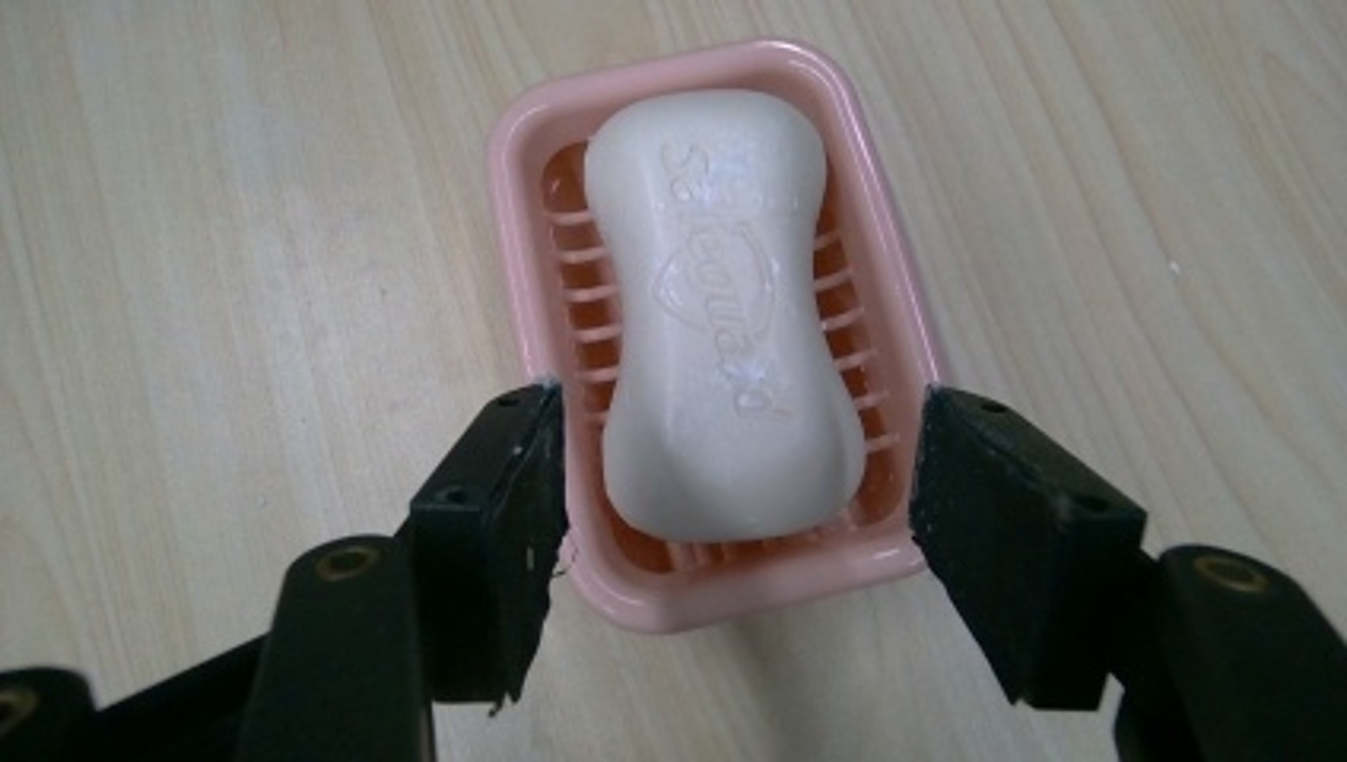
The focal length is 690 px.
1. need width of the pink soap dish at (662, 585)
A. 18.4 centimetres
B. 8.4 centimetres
B. 8.4 centimetres
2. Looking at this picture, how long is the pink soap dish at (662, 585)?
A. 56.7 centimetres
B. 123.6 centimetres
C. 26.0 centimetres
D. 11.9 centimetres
D. 11.9 centimetres
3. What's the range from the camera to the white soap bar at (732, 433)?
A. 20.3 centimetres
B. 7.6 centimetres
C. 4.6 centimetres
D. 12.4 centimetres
D. 12.4 centimetres
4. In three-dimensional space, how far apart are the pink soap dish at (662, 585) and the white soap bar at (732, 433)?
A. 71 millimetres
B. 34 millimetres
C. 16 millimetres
B. 34 millimetres
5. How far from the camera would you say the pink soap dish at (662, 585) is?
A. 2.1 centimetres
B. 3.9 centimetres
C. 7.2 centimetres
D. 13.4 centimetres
D. 13.4 centimetres
